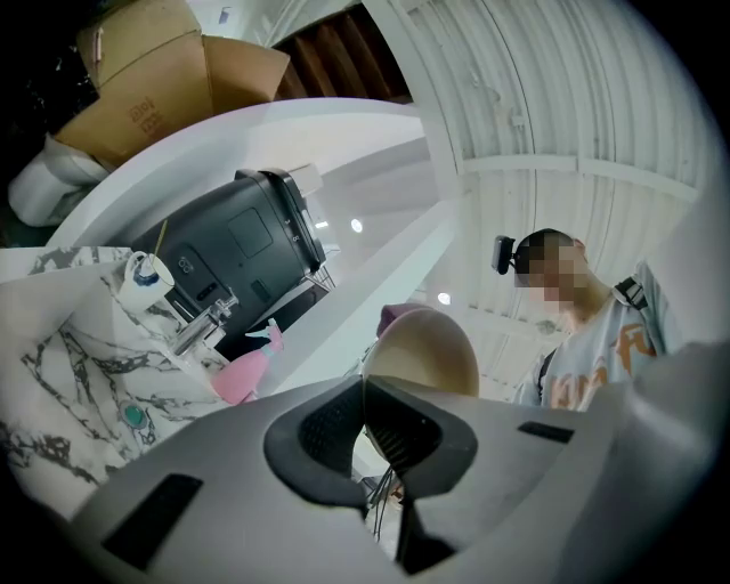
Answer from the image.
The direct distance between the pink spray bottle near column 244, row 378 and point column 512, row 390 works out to 4696 mm.
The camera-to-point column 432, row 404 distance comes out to 67 mm.
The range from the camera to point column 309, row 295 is 1047 mm.
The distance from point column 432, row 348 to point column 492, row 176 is 1977 mm.
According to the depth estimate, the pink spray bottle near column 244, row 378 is 316 mm from the camera.
